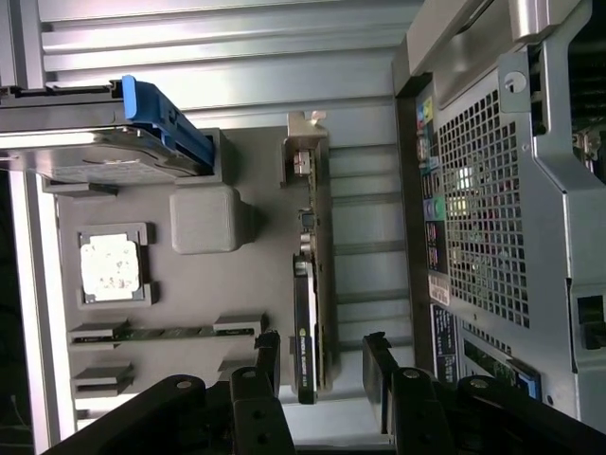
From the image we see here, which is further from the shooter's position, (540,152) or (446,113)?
(446,113)

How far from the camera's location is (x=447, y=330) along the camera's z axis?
28.8 centimetres

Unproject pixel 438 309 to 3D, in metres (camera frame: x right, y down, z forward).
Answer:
(0.106, 0.060, 0.288)

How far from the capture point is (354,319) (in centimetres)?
30.6

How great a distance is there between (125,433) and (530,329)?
0.161m

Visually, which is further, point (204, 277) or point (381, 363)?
point (204, 277)

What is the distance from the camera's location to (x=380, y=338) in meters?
0.141

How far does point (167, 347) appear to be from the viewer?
0.298 m

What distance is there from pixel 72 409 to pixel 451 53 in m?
0.395

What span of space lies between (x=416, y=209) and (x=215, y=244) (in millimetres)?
180

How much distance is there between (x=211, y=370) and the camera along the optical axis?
0.981 feet

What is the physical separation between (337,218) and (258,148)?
0.278 feet

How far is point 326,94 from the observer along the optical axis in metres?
0.302

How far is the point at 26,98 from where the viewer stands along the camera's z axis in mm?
148

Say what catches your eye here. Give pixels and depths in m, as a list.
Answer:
- gpu (311, 321): 0.224 m
- memory stick (161, 333): 0.286 m
- processor chip (111, 265): 0.282 m
- hard drive (105, 157): 0.181 m

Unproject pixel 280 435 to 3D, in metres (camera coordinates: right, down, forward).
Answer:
(-0.004, 0.041, 0.075)

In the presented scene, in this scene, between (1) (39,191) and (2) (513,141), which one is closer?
(2) (513,141)

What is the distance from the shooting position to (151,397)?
91 mm
